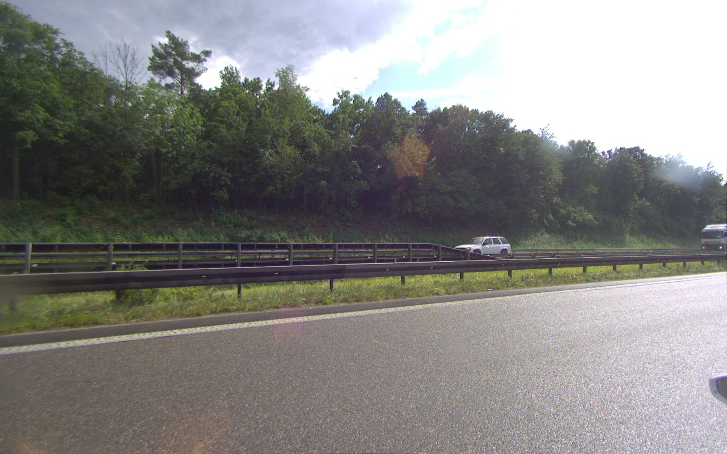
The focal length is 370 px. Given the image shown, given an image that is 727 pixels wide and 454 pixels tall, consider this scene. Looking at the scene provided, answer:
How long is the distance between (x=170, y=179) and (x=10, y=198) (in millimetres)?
10895

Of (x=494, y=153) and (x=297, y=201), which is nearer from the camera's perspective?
(x=297, y=201)

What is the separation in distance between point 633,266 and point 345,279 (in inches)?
489

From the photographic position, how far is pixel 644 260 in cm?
1717

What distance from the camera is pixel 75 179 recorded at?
103 feet

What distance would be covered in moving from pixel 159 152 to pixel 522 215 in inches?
1789

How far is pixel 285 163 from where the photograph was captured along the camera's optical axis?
3766cm

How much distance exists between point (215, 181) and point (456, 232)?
27.4 meters

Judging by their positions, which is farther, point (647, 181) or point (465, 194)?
point (647, 181)

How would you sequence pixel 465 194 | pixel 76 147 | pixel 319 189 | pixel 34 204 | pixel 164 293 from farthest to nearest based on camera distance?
1. pixel 465 194
2. pixel 319 189
3. pixel 76 147
4. pixel 34 204
5. pixel 164 293

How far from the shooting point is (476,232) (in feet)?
150

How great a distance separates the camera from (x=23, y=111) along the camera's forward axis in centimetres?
2477

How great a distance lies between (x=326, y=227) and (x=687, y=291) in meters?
29.8

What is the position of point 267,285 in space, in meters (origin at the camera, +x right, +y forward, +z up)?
(-2.41, 9.09, -1.31)

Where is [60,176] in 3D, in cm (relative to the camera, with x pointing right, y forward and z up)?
(-2466, 3007, 412)

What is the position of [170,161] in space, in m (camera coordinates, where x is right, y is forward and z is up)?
(-16.83, 32.11, 5.67)

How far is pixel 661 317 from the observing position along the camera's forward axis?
266 inches

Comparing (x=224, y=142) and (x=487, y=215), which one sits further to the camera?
(x=487, y=215)

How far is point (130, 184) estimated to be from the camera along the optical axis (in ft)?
104

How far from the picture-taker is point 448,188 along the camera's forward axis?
149ft

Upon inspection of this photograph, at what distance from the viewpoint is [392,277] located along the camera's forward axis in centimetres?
1027

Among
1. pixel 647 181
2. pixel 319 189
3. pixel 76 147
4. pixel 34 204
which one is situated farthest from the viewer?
pixel 647 181

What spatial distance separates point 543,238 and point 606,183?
24953 mm
